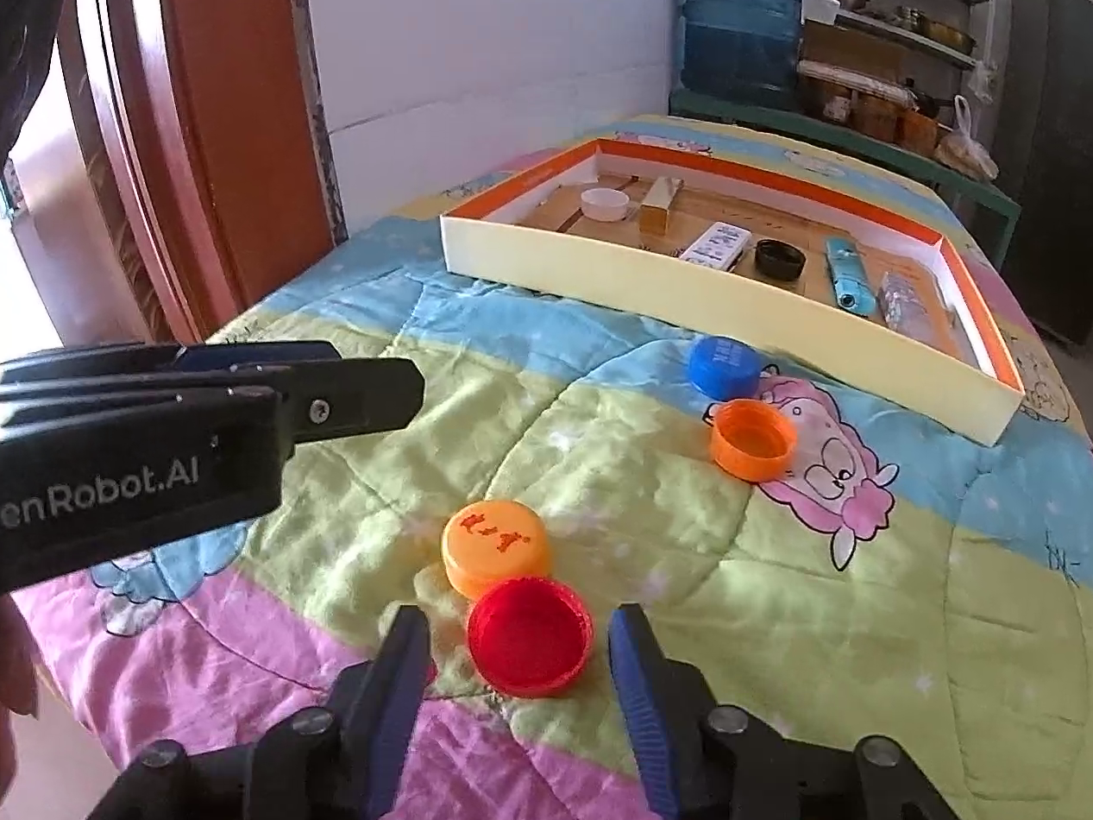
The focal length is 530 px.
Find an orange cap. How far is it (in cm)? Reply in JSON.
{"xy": [497, 547], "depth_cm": 14.2}
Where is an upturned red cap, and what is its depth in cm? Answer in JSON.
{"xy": [528, 646], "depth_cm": 13.0}
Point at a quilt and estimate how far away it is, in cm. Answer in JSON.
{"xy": [829, 655], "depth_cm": 12.5}
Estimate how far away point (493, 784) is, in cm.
11.1
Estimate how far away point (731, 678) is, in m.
0.125
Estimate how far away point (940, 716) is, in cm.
10.7
